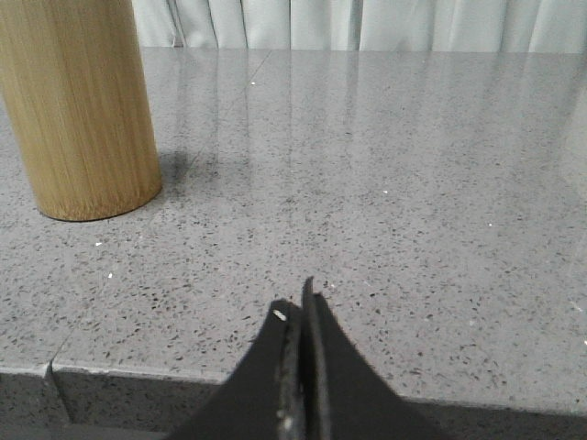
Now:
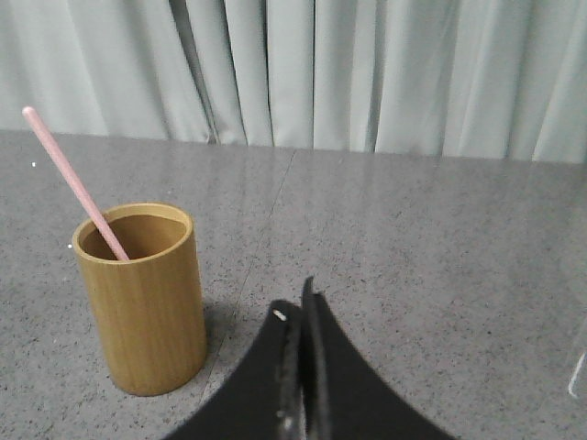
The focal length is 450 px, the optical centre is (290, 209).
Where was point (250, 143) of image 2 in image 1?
[221, 45]
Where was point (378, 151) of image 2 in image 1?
[362, 49]
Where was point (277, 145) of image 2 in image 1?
[251, 46]
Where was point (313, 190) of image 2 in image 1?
[290, 76]
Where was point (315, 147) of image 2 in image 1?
[293, 47]
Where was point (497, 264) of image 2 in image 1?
[500, 120]
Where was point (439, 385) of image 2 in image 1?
[442, 207]
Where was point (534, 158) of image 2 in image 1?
[530, 49]
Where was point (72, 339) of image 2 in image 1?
out of view
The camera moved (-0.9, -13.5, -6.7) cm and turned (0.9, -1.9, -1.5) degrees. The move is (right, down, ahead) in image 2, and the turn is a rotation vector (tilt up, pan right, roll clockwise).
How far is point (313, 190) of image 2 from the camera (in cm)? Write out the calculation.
In image 1: (290, 76)
Lens distortion: small
Corrected for the turn = (290, 76) rotated by (-0.9, 1.9, 1.5) degrees = (308, 84)
Shift in y = 84 − 190 = -106 px
Pixels from centre = 84 − 209 = -125 px
Depth = (focal length × move down − pixels from centre × move ahead) ÷ shift = (450 × (-13.5) − (-125) × (-6.7)) ÷ (-106) = (-6075 − 837.5) ÷ (-106) = -6912.5 ÷ (-106) = 65.2 cm
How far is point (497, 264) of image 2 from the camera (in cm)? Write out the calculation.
In image 1: (500, 120)
Lens distortion: small
Corrected for the turn = (500, 120) rotated by (-0.9, 1.9, 1.5) degrees = (520, 132)
Shift in y = 132 − 264 = -132 px
Pixels from centre = 132 − 209 = -77 px
Depth = (focal length × move down − pixels from centre × move ahead) ÷ shift = (450 × (-13.5) − (-77) × (-6.7)) ÷ (-132) = (-6075 − 515.9) ÷ (-132) = -6590.9 ÷ (-132) = 49.9 cm
